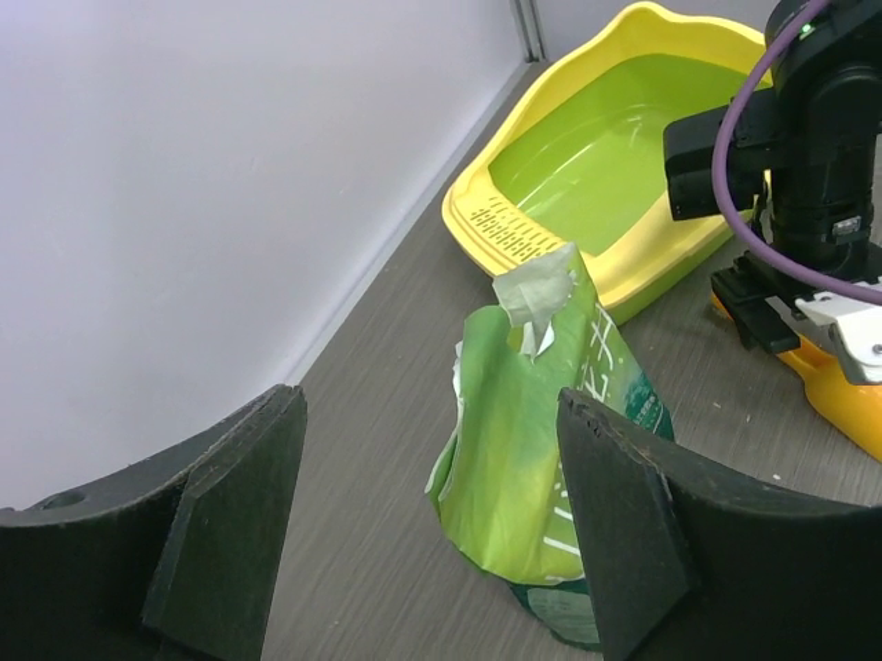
In a mirror-image copy of this picture, where would the orange scoop at pixel <852, 406> be relative to the green pouch at pixel <549, 338>: right or left? -> Left
If this shot were printed on clear film and looked at from the front, would the orange scoop at pixel <852, 406> appear on the right or left of the green pouch at pixel <549, 338>? -> Right
